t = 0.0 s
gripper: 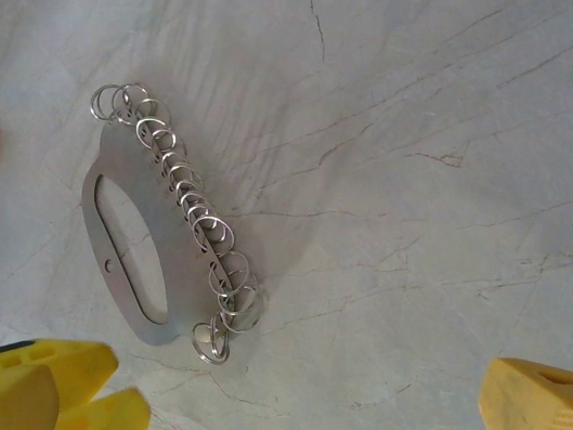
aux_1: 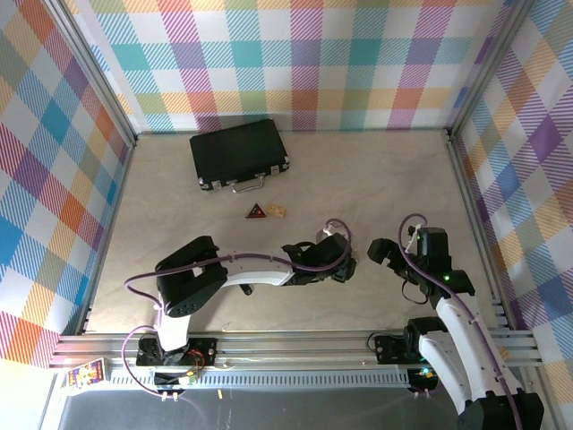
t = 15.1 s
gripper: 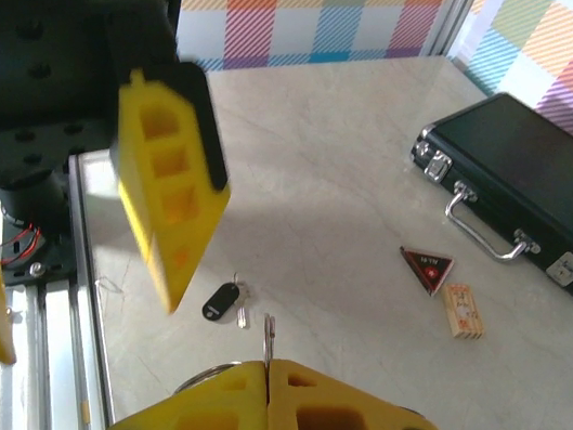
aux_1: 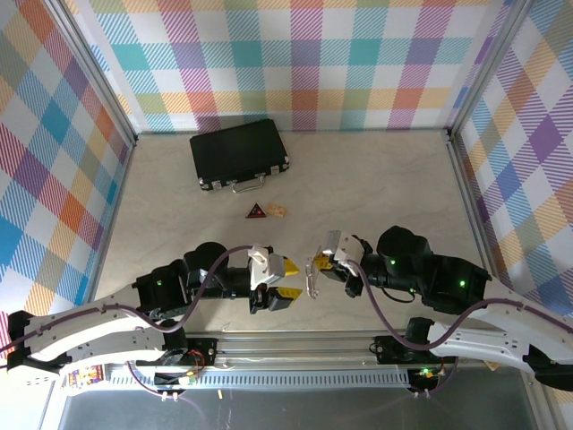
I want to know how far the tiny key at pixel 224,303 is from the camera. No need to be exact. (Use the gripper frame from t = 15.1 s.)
about 435 millimeters
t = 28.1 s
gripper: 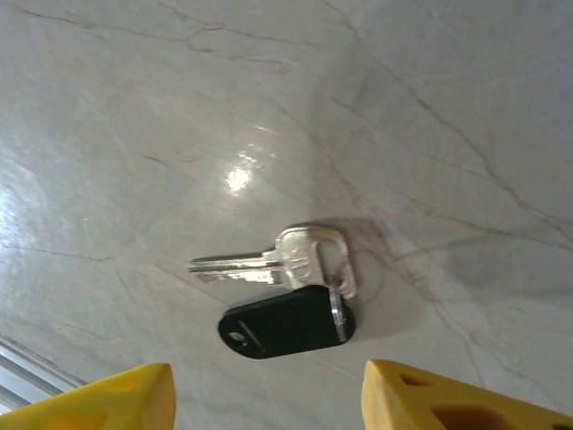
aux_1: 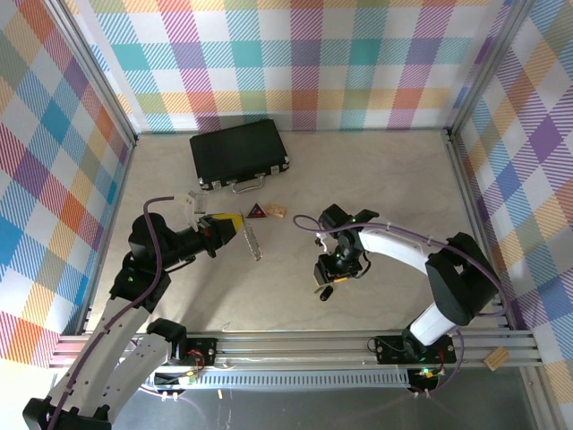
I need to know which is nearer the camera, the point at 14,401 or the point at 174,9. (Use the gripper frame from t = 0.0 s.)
the point at 14,401
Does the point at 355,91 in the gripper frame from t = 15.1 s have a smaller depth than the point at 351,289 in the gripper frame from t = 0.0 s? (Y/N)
N
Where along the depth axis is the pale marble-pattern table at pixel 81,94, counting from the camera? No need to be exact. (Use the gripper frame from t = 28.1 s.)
about 118 millimeters
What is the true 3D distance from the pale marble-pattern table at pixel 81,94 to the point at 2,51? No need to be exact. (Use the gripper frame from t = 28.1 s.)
about 28 millimeters
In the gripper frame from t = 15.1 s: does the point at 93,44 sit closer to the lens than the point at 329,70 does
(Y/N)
Y
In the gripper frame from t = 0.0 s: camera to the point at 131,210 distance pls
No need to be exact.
about 249 millimeters
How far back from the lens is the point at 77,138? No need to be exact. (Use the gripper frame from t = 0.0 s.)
about 280 millimeters
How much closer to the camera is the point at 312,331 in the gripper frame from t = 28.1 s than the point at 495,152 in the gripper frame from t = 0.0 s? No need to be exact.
32 millimeters
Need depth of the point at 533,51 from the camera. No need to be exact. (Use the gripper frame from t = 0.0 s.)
about 157 millimeters
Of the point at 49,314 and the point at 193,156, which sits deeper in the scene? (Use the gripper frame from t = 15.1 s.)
the point at 49,314
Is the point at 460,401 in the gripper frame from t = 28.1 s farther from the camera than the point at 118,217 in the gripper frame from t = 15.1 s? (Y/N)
N
